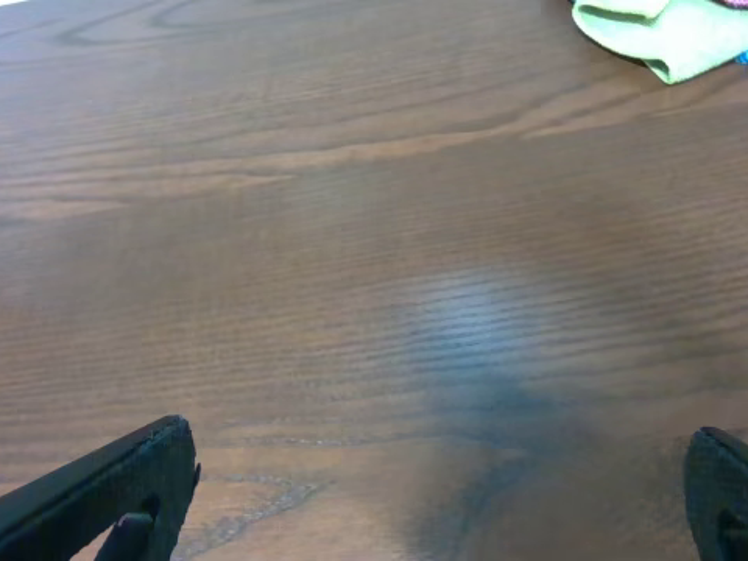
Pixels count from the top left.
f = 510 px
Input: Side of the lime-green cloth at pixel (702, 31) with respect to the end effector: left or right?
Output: right
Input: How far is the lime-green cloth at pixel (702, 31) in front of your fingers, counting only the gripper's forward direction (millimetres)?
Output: around 261 mm
